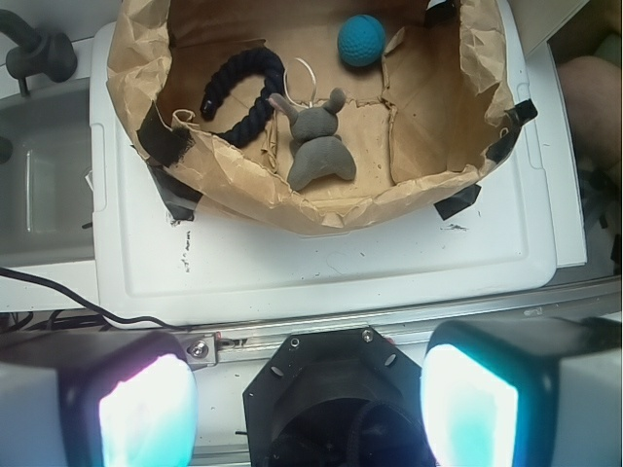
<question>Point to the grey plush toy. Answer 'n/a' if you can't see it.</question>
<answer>(318, 148)</answer>
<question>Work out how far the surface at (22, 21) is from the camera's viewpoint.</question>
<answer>25.3 cm</answer>
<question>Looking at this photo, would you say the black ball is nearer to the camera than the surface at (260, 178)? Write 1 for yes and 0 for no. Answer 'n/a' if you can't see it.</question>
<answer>n/a</answer>
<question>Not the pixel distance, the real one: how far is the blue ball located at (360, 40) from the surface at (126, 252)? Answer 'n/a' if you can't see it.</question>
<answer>26.8 cm</answer>
